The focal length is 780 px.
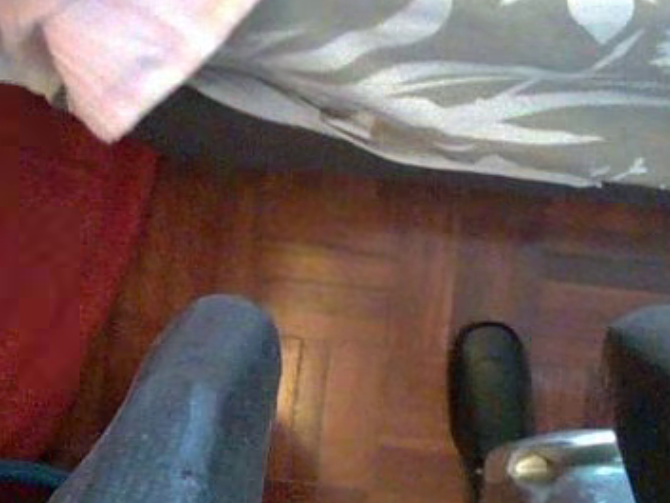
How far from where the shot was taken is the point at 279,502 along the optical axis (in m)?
0.69

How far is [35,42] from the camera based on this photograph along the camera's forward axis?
29.3cm

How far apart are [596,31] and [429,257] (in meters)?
0.39

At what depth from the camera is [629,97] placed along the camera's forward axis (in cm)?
34.5

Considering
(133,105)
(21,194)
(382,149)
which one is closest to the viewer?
(133,105)

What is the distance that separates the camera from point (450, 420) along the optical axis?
2.176ft

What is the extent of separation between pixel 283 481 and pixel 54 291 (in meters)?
0.26

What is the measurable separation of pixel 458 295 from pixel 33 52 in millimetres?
450

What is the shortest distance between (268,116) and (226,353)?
14.07 inches

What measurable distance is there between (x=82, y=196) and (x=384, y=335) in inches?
10.85

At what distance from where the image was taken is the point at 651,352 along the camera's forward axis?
0.283 ft

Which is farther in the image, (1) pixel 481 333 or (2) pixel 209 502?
(1) pixel 481 333

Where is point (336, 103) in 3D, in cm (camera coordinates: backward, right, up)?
(-38.6, 0.0, 7.3)

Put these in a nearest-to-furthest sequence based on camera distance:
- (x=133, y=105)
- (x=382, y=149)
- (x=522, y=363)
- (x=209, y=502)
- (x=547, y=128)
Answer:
(x=209, y=502) < (x=133, y=105) < (x=547, y=128) < (x=382, y=149) < (x=522, y=363)

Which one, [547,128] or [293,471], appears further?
[293,471]

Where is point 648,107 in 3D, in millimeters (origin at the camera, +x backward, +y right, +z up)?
(-351, 146, 67)

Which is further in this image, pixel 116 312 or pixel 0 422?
pixel 116 312

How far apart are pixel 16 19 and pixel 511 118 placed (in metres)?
0.22

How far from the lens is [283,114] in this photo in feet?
1.39

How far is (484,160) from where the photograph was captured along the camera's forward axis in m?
0.43

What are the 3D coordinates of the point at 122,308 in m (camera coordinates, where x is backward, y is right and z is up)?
(-0.709, -0.195, -0.053)

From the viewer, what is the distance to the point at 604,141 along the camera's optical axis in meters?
0.39

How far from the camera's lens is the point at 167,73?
292mm
